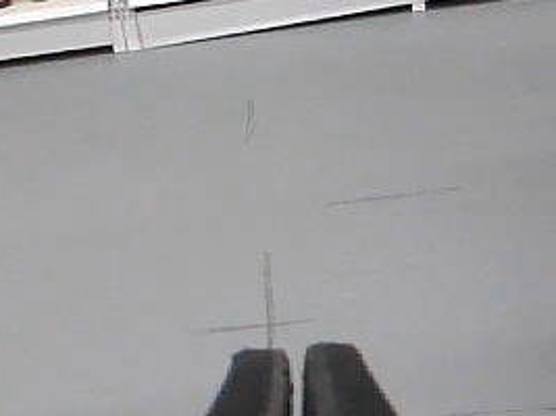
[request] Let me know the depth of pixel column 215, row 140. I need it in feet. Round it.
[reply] About 8 ft
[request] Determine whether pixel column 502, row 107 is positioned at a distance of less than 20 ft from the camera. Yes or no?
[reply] Yes
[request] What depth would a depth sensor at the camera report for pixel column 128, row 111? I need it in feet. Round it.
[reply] About 9 ft
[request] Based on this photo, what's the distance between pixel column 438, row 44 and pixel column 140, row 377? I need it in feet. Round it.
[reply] About 5 ft
